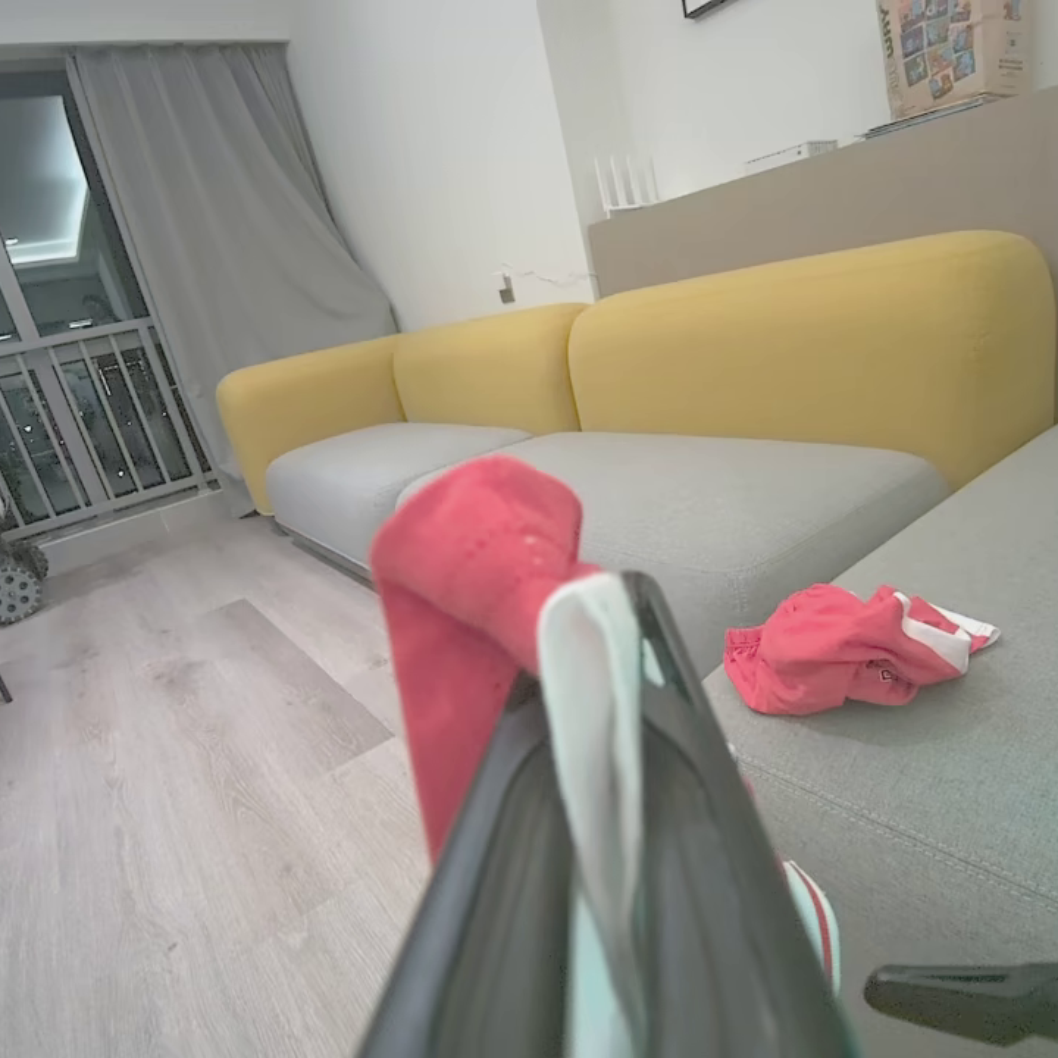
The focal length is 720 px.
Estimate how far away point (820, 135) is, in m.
1.936
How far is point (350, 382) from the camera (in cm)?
293.5
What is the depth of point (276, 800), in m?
1.221
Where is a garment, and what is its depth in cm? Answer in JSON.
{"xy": [842, 648], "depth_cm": 54.0}
